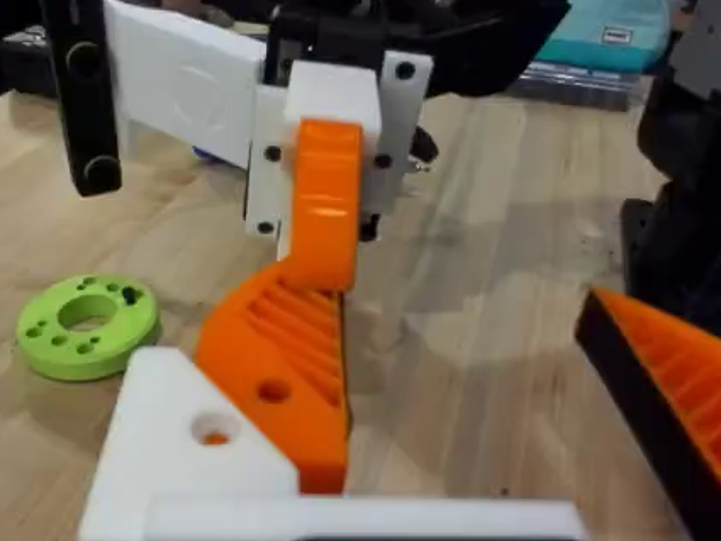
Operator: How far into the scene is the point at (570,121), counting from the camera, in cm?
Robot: 73.6 cm.
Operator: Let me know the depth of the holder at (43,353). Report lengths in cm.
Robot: 35.4 cm.
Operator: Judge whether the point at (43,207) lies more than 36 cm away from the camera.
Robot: Yes.
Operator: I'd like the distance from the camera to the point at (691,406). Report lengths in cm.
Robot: 18.4 cm.
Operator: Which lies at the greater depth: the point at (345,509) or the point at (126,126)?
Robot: The point at (126,126).
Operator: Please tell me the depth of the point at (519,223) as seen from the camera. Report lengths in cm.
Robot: 55.1 cm.
